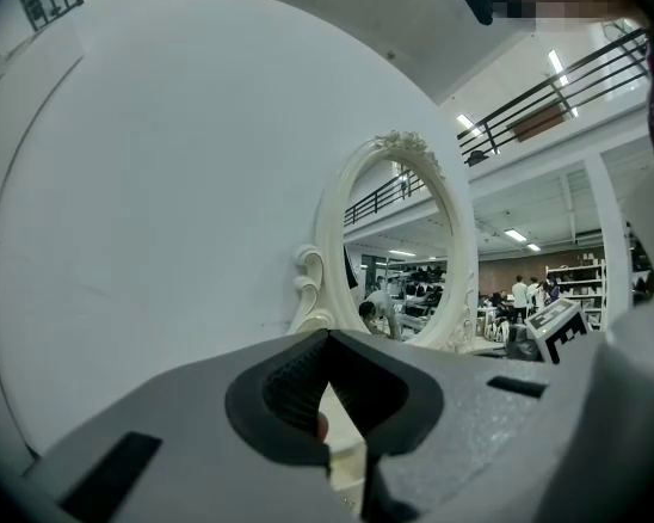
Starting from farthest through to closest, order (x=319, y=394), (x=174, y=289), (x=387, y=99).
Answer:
(x=387, y=99)
(x=174, y=289)
(x=319, y=394)

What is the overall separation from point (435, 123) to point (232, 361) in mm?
1071

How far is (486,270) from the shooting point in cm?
488.9

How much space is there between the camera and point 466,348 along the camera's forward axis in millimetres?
526

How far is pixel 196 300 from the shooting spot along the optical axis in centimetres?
30.6

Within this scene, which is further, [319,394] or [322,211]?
[322,211]

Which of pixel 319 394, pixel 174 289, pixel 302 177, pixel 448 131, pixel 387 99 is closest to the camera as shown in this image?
pixel 319 394

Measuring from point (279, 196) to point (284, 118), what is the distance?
0.711 feet

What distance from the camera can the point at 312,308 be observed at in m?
0.355

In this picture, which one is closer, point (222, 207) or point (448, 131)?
point (222, 207)

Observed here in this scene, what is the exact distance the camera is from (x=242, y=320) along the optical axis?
1.107ft

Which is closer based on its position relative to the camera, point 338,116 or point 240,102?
point 240,102

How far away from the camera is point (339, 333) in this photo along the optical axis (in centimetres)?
10.5

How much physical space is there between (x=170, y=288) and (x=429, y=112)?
1183 millimetres

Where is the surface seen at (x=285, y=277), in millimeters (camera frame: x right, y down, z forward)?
(-85, 34, 370)

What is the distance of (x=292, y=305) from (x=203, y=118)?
49.5 centimetres

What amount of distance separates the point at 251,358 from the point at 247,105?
536 millimetres

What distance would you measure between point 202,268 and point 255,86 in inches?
19.59

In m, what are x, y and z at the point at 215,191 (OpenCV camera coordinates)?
(-0.232, -0.142, 0.320)

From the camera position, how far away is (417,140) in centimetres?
46.7

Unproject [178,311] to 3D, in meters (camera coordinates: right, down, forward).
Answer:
(-0.290, 0.104, 0.292)

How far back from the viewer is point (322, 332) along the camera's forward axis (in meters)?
0.107

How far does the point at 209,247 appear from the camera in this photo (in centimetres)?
31.7
